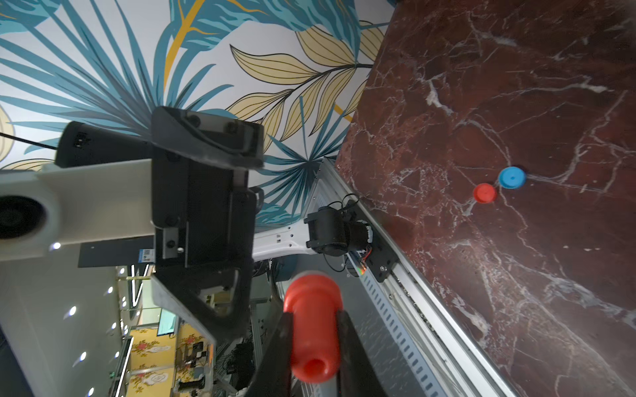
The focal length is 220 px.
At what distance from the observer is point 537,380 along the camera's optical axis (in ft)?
0.84

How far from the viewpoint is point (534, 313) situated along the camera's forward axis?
0.26 meters

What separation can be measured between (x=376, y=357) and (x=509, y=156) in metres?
0.42

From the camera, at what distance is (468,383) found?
1.031 ft

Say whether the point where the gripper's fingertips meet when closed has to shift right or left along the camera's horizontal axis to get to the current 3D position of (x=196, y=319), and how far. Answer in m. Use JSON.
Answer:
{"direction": "left", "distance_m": 0.059}

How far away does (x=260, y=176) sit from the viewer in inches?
28.10

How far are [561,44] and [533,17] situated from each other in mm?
56

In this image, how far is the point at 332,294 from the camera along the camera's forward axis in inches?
3.60

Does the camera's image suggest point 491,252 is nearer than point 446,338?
Yes

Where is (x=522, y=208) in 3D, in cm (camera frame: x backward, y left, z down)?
(-28.1, -26.4, 1.6)

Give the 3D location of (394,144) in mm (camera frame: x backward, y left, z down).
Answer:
(-483, -177, -103)

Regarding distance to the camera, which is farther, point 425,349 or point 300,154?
point 300,154

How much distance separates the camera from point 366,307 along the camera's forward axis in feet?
1.65

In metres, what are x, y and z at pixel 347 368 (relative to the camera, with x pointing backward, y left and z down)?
(-0.065, -0.010, 0.047)

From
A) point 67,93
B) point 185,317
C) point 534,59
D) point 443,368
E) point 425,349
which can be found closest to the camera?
point 185,317

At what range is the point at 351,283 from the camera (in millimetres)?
560

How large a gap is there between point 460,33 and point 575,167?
0.26 m

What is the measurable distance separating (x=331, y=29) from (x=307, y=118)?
214mm

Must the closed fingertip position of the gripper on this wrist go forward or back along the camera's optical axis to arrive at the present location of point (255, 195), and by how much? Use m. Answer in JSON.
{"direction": "forward", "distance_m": 0.078}

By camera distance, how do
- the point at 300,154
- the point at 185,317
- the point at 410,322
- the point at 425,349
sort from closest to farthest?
1. the point at 185,317
2. the point at 425,349
3. the point at 410,322
4. the point at 300,154

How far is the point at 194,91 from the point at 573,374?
749 mm

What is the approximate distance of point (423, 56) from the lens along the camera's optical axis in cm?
43.6

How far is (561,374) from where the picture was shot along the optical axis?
23.9 cm

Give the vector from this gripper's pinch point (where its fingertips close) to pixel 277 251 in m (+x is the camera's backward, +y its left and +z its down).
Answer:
(-0.358, 0.072, 0.056)

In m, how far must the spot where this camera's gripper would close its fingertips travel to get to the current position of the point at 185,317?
0.07

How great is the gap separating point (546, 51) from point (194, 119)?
40.5 cm

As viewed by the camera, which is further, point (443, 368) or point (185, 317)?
point (443, 368)
